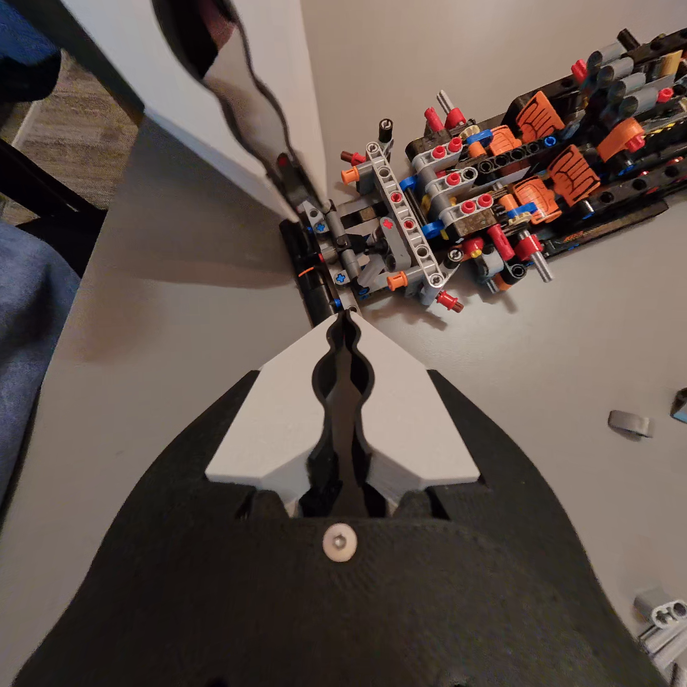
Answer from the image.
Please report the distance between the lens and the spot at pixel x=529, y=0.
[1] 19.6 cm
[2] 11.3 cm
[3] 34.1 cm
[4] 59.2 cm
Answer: [1]
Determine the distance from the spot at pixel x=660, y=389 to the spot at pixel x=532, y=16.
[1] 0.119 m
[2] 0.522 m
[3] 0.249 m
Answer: [3]
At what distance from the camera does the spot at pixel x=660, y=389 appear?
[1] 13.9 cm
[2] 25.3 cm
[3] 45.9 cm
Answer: [1]
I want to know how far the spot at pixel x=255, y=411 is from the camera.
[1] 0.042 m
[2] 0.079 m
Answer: [2]
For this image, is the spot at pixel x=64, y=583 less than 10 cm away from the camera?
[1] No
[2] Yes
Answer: [1]
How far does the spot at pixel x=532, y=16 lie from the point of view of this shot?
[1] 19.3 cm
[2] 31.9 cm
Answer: [1]
